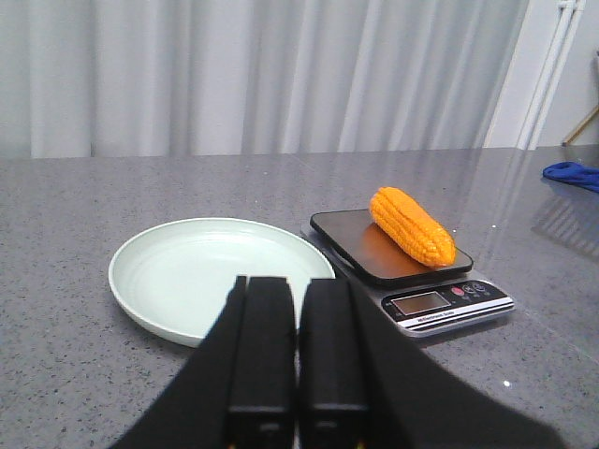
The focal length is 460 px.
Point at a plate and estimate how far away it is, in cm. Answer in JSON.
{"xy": [173, 273], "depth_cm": 43.5}
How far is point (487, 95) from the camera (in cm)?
104.3
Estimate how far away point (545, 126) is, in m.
1.150
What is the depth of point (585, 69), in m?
1.128
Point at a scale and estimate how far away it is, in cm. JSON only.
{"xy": [429, 301], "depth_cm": 42.3}
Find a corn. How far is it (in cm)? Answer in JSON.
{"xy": [425, 240], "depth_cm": 44.9}
